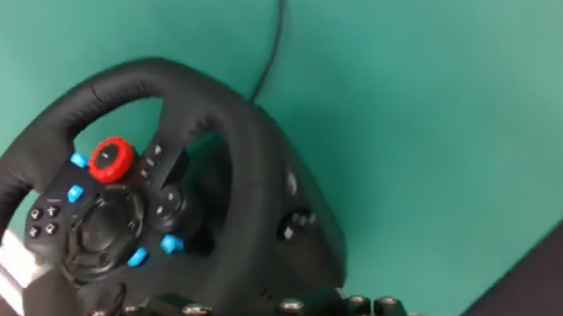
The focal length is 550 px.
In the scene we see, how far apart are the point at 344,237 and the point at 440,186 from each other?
0.116 metres

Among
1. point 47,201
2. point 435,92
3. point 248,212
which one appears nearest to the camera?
point 248,212

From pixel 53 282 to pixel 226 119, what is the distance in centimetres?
24.1

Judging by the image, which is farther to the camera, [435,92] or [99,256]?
[435,92]

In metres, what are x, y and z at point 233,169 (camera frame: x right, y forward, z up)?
(-0.029, 0.338, -0.007)

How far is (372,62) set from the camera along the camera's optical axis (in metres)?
0.537

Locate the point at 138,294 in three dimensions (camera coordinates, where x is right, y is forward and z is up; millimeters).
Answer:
(-89, 345, -85)

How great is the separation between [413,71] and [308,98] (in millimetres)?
102

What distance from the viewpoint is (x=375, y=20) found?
0.532 metres

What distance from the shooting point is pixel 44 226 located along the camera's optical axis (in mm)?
418

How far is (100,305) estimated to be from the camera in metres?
0.354

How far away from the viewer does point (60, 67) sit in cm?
53.4

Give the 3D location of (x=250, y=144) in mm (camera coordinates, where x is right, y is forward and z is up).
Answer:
(-19, 341, 8)

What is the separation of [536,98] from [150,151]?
1.215 feet

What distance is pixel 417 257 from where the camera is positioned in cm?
56.6

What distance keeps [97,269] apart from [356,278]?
284mm

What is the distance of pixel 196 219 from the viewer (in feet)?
1.232

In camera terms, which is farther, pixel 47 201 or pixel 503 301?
pixel 503 301

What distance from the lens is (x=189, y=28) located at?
53.0 cm

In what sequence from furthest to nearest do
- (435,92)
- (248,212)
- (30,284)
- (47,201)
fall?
(435,92) > (30,284) > (47,201) > (248,212)

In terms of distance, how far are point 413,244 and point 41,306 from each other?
352 millimetres

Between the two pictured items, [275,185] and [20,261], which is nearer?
[275,185]

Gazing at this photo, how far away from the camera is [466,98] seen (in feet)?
1.785
